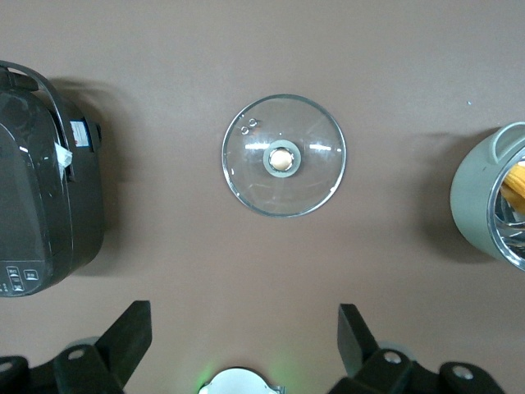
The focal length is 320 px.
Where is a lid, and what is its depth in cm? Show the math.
Pixel: (283, 145)
Endpoints: (222, 155), (345, 155)
Span in the image = 345 − 222 = 123 px
True span ≈ 24.0 cm
Depth = focal length × true span / span in the image = 320 × 24.0 / 123 = 62.4 cm
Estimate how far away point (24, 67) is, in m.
0.51
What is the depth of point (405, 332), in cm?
67.1
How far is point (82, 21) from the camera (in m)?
0.60
